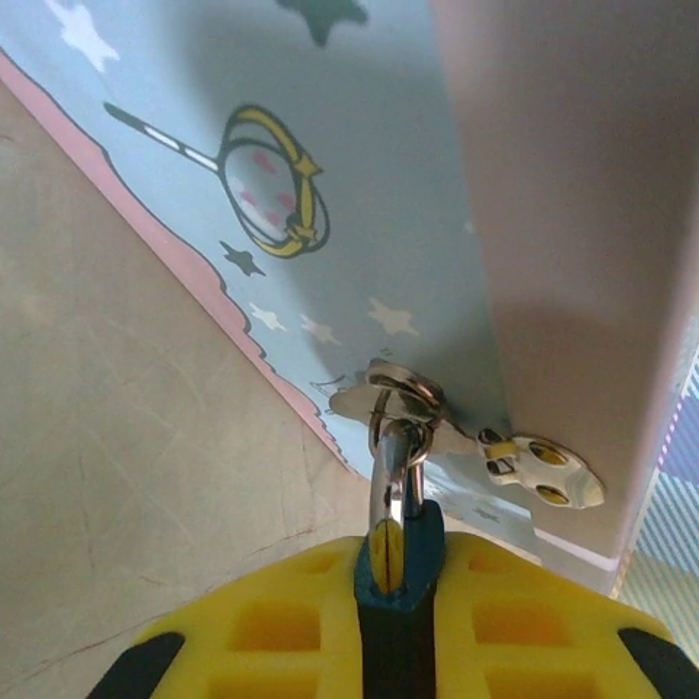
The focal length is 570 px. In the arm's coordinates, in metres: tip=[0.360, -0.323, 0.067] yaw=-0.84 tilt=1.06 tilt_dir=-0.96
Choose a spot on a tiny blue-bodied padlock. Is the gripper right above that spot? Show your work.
Tiny blue-bodied padlock: pixel (401, 548)
Going straight down, the gripper lands at: (196, 472)
Gap right in the image ≈ -0.010 m (measured in the arm's xy plane; from this camera angle, the point appears right of the landing spot)
Gap up in the image ≈ 0.020 m (measured in the arm's xy plane; from this camera angle, the point appears below the landing spot)
Image right, in the arm's axes = (cos(yaw), sin(yaw)) = (cos(-0.84), sin(-0.84)) = (0.667, -0.745)
Image up, in the arm's axes = (-sin(yaw), cos(yaw)) = (0.745, 0.667)
Move = gap right × image right + gap up × image up = -0.010 × (0.667, -0.745) + 0.020 × (0.745, 0.667) = (0.008, 0.021) m
New position = tip + move = (0.360, -0.323) + (0.008, 0.021) = (0.368, -0.302) m
Distance to move = √(0.008² + 0.021²) = 0.022 m
Lined up (within 0.02 m)? 0.022 ≥ 0.02, so no
